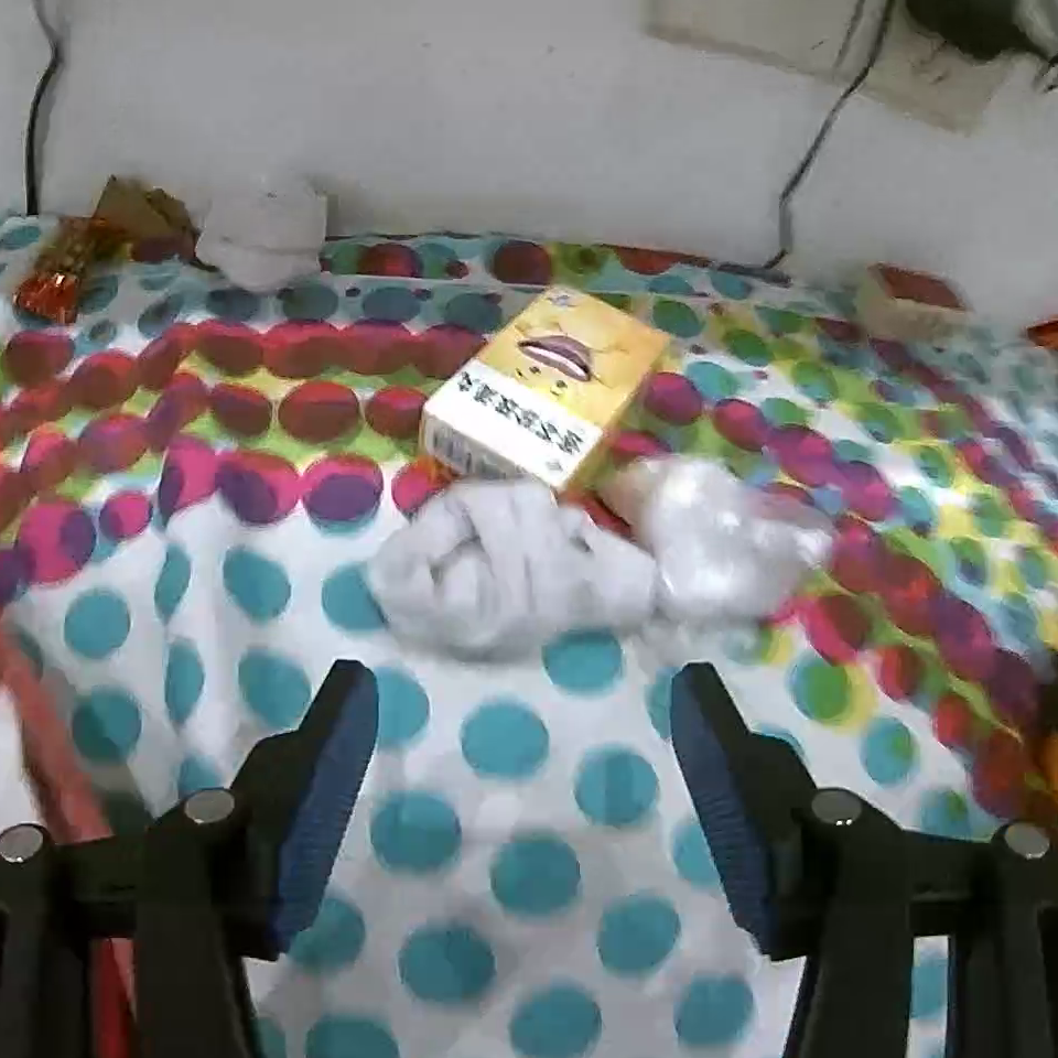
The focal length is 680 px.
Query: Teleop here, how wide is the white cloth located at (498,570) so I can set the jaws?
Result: I'd say 49 millimeters.
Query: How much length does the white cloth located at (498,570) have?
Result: Probably 81 millimeters.
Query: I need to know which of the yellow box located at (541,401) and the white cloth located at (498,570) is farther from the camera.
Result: The yellow box, I'd say.
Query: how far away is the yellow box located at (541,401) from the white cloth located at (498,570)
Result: My estimate is 67 millimeters.
